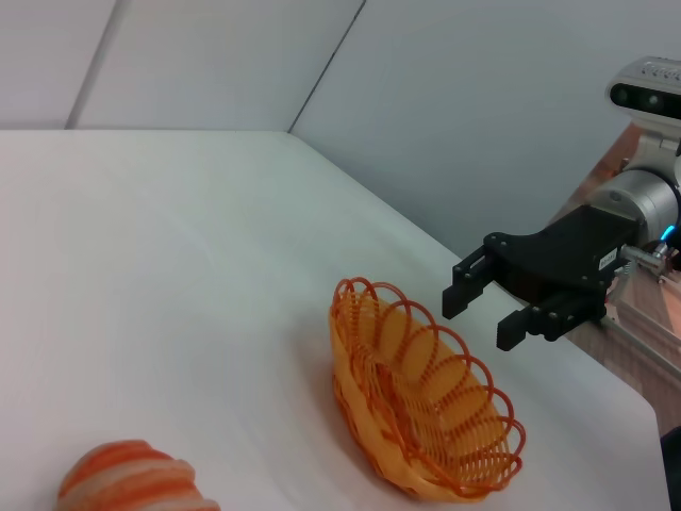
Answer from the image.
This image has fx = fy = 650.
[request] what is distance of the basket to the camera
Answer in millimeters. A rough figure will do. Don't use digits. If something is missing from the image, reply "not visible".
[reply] four hundred seventy-six millimetres
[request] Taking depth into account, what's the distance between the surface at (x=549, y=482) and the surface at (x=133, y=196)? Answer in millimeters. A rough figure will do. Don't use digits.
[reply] three hundred ninety-six millimetres
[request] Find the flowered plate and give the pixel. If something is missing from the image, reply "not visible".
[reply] not visible
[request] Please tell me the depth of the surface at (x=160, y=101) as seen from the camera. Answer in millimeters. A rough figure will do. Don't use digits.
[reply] six hundred twenty-nine millimetres
